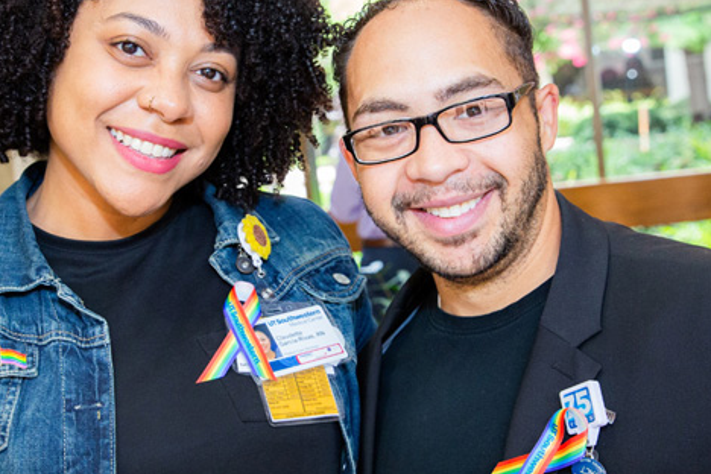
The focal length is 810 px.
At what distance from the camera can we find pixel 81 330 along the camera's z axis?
1.44 m

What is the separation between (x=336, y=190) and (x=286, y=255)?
272 cm

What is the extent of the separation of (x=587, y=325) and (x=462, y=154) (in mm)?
371

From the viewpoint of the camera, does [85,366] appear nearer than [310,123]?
Yes

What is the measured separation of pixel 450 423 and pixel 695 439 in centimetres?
43

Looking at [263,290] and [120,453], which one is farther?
[263,290]

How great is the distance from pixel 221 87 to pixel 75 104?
11.1 inches

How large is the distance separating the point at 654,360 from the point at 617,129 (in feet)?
15.3

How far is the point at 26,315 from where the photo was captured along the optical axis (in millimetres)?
1438

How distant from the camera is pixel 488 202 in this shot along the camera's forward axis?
1477mm

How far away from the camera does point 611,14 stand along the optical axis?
5.64 m

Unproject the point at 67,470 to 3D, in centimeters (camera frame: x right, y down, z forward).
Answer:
(-48, 39, 133)

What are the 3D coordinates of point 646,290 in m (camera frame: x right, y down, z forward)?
(0.47, 0.09, 1.35)

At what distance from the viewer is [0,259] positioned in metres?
1.45

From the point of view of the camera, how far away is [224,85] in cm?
158

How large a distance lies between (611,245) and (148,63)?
892 millimetres

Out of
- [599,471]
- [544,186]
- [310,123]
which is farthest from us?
[310,123]

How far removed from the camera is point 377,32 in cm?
158

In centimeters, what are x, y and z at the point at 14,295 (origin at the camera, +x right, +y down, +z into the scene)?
(-63, 11, 145)

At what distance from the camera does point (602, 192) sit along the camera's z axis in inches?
191

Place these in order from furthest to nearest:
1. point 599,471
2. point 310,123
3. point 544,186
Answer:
point 310,123
point 544,186
point 599,471

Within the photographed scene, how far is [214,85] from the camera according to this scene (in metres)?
1.56

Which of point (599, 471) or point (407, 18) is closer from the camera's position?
point (599, 471)
